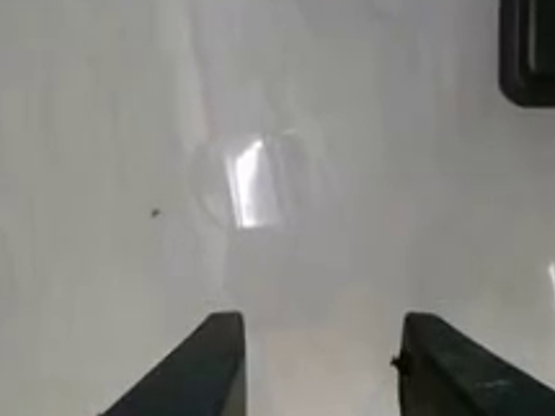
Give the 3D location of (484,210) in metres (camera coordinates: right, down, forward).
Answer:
(0.063, 0.001, 0.260)

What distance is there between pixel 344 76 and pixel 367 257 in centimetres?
5.7

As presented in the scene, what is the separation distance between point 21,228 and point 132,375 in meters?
0.061

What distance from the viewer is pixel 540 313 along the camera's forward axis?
0.258 meters

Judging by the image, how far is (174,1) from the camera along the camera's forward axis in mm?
270

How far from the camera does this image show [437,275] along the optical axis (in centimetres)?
26.2

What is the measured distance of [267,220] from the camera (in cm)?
26.7

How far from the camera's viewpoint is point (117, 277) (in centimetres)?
27.3

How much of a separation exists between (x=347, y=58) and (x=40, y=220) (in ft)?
0.370

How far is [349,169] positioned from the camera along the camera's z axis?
0.867ft

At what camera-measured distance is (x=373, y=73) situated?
0.864 feet

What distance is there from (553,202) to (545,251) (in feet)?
0.050

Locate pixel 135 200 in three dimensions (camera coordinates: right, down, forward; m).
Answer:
(-0.046, -0.002, 0.272)

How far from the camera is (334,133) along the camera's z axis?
0.265 meters

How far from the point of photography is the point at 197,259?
0.270 metres

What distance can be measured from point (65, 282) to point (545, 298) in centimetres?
15.2

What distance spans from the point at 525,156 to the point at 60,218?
0.488ft

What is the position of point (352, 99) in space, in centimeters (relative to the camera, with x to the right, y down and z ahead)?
(2.3, -3.4, 26.4)
